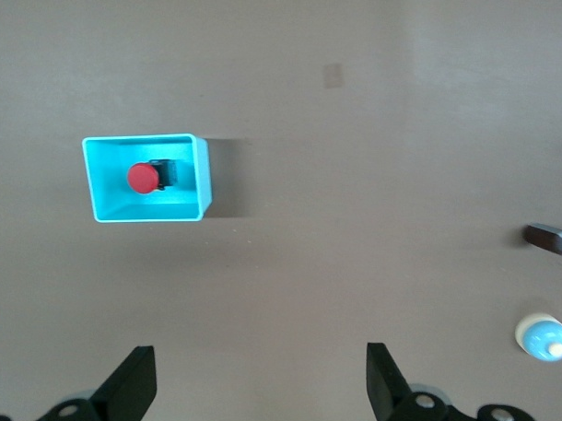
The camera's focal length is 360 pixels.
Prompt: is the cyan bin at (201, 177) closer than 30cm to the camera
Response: no

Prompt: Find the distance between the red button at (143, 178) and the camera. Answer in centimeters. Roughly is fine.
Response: about 44cm

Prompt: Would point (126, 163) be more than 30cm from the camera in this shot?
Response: yes

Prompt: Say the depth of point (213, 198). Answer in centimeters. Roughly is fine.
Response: about 52cm

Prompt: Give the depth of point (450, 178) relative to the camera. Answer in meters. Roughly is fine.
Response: about 0.48m

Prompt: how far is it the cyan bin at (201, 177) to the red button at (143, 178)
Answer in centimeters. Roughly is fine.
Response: about 7cm

